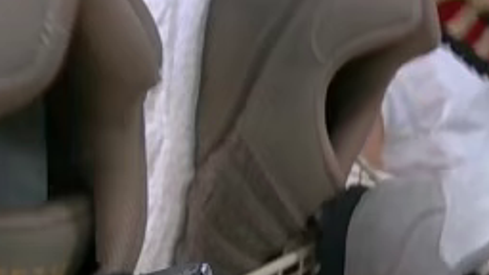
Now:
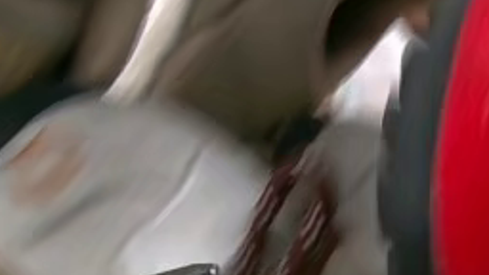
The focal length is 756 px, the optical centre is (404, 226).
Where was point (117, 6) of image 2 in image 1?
[117, 191]
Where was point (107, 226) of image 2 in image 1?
out of view
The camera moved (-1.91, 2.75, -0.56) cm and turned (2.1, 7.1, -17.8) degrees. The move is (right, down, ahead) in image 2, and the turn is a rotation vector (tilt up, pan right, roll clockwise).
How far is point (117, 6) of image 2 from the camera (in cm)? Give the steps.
In image 1: (117, 191)
Lens distortion: small
Corrected for the turn = (117, 191) rotated by (-2.1, -7.1, 17.8) degrees = (29, 112)
Parallax in y = 112 − 6 = 106 px
Pixels from centre = 112 − 226 = -114 px
Depth = (focal length × move down − pixels from centre × move ahead) / parallax = (756 × 2.75 − (-114) × (-0.56)) / 106 = (2079 − 63.84) / 106 = 2015.16 / 106 = 19.0 cm
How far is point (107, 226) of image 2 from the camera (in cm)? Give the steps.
In image 1: out of view, so can't triangulate
Estimated depth ≈ 15.3 cm
